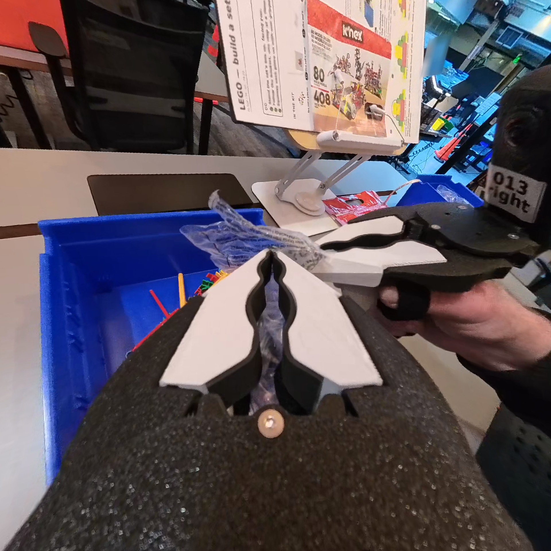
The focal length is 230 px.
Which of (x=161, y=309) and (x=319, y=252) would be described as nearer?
(x=319, y=252)

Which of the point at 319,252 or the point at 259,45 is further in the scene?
the point at 259,45

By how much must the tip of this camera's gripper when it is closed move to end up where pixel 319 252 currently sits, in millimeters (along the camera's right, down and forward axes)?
(29, 0, 3)

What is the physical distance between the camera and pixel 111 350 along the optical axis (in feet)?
0.79

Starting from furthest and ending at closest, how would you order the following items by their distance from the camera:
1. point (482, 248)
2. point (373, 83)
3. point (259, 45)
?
point (373, 83), point (259, 45), point (482, 248)

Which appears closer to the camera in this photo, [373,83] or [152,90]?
[373,83]

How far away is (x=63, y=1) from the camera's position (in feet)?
2.22

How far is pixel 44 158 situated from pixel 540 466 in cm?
83.8

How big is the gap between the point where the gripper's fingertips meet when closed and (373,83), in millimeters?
405

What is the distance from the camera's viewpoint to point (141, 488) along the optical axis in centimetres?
4.2

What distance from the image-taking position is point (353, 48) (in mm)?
337

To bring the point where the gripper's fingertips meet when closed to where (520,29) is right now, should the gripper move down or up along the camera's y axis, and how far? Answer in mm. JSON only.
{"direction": "up", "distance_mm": 4674}

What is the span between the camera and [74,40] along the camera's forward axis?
767 millimetres

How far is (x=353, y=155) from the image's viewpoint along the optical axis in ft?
10.24

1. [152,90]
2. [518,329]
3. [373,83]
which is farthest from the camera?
[152,90]

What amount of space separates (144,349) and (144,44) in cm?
122.1

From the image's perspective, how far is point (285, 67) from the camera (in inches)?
11.10

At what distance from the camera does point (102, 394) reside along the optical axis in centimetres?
6.1

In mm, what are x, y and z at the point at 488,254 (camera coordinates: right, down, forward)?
(130, -13, 141)

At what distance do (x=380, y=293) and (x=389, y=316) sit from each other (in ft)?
0.08

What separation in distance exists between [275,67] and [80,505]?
372 mm

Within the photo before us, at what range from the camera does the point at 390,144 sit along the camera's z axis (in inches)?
15.80

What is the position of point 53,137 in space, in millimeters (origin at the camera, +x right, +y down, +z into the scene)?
(-1586, -988, 1649)

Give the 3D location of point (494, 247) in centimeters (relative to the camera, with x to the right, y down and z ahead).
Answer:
(13.5, -1.7, 14.2)

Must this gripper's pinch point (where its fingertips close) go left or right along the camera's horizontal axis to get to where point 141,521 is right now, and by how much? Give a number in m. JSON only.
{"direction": "left", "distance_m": 0.023}

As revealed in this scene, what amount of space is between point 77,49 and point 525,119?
126.0 centimetres

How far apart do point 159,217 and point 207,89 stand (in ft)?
5.22
